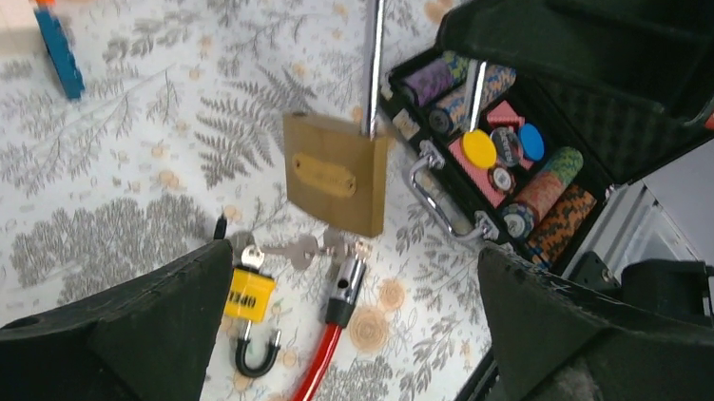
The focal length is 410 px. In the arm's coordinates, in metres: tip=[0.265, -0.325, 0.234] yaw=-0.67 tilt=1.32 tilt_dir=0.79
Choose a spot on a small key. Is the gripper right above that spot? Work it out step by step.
Small key: pixel (300, 251)
Where the gripper would land: (246, 319)
Gap right in the picture ≈ 0.046 m
Gap up in the picture ≈ 0.066 m
Picture right, in the arm's axes = (cos(yaw), sin(yaw)) = (cos(-0.67), sin(-0.67)) = (0.784, -0.621)
Picture up, in the arm's axes = (-sin(yaw), cos(yaw)) = (0.621, 0.784)
Move = gap right * picture right + gap up * picture up = 0.046 * (0.784, -0.621) + 0.066 * (0.621, 0.784) = (0.077, 0.023) m
Goal = tip + move = (0.265, -0.325) + (0.077, 0.023) = (0.342, -0.302) m
Length of the move = sqrt(0.077^2 + 0.023^2) = 0.080 m
Lined up (within 0.02 m)? 0.080 >= 0.02, so no
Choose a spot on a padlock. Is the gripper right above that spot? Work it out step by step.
Padlock: pixel (337, 149)
Where the gripper would land: (246, 319)
Gap right in the picture ≈ -0.007 m (measured parallel to the ground, though from here the point appears right of the landing spot)
Gap up in the picture ≈ 0.040 m
Picture right, in the arm's axes = (cos(yaw), sin(yaw)) = (cos(-0.67), sin(-0.67)) = (0.784, -0.621)
Picture up, in the arm's axes = (-sin(yaw), cos(yaw)) = (0.621, 0.784)
Move = gap right * picture right + gap up * picture up = -0.007 * (0.784, -0.621) + 0.040 * (0.621, 0.784) = (0.019, 0.036) m
Goal = tip + move = (0.265, -0.325) + (0.019, 0.036) = (0.284, -0.289) m
Length of the move = sqrt(0.019^2 + 0.036^2) = 0.041 m
Lined up (within 0.02 m)? 0.041 >= 0.02, so no
